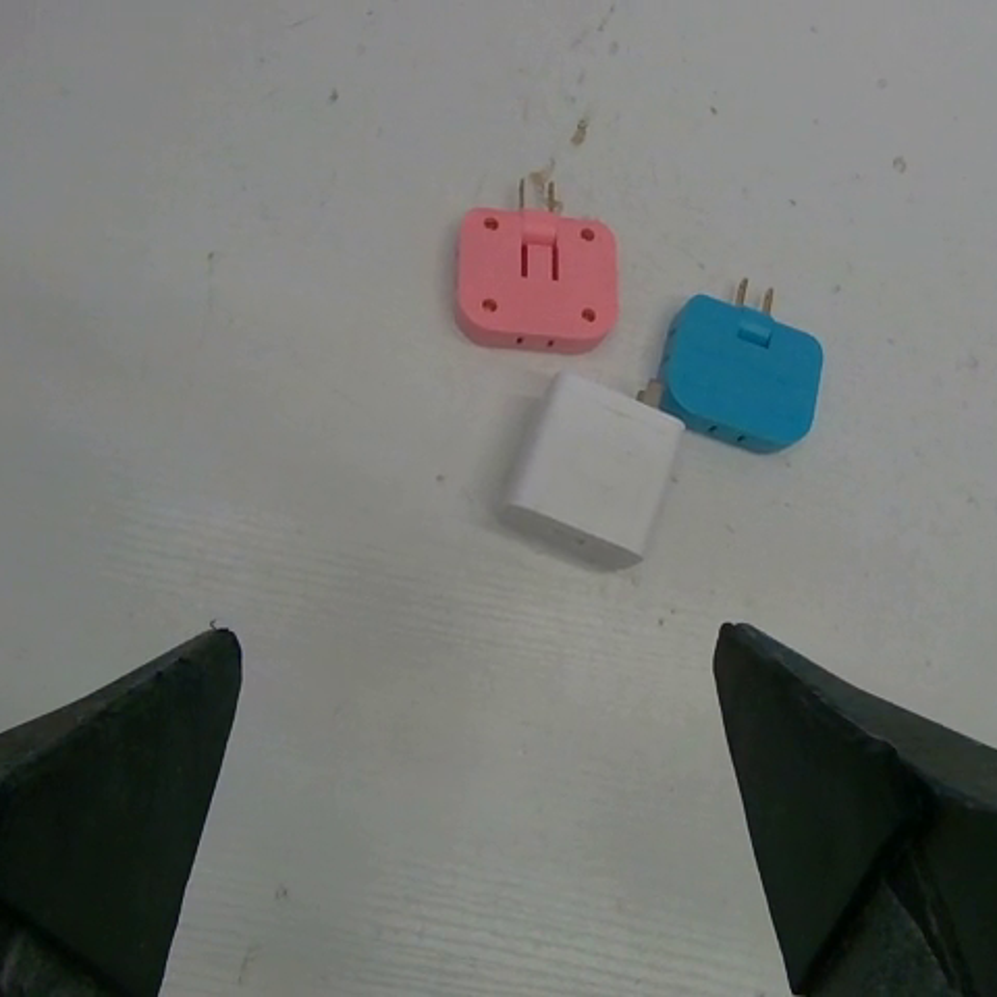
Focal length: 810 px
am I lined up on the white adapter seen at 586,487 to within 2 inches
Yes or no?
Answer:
no
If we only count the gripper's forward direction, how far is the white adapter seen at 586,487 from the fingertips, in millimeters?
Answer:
116 millimeters along the approach axis.
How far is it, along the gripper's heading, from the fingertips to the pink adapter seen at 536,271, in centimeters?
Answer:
20.2 centimeters in the pointing direction.
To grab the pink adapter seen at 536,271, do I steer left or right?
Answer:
I'd say right.
